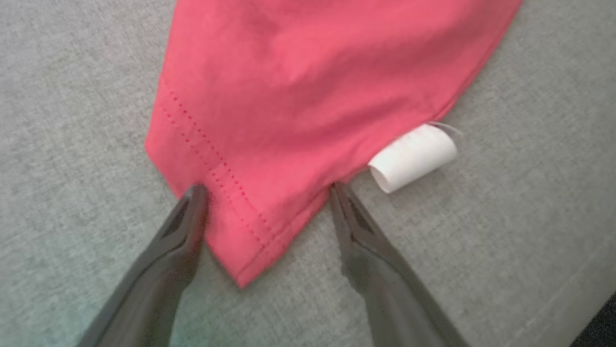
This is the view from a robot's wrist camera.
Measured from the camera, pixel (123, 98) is 104 mm away.
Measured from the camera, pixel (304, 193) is 98 mm away.
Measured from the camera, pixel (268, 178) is 98 mm away.
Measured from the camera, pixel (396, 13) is 124 mm away.
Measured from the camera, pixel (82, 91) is 103 mm away.
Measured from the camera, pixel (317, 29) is 115 mm away.
